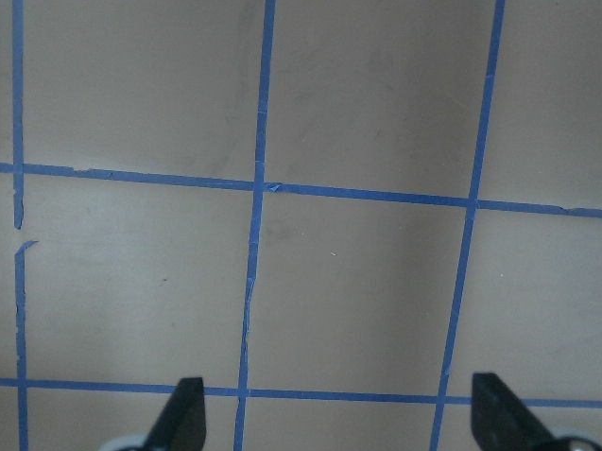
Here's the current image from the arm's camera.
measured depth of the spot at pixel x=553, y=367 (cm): 52.6
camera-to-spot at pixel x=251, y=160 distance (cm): 45.9
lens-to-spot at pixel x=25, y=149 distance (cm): 44.2
